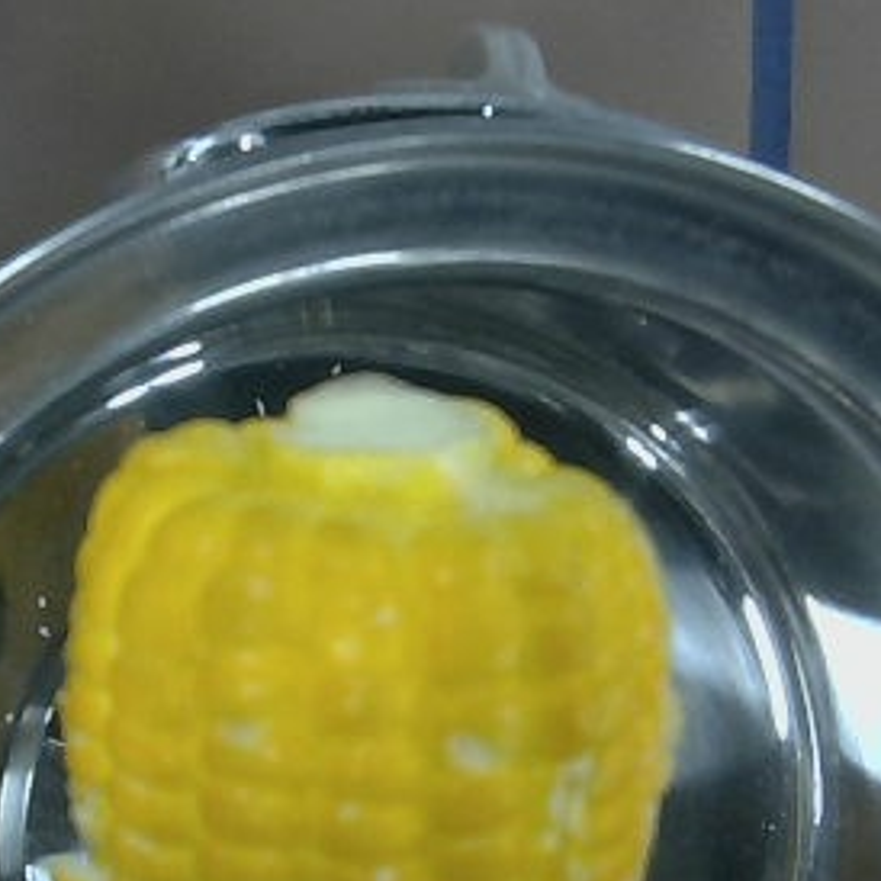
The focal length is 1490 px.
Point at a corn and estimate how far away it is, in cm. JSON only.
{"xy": [368, 683], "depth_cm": 10.4}
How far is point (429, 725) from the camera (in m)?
0.105
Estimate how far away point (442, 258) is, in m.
0.202
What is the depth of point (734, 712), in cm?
29.3
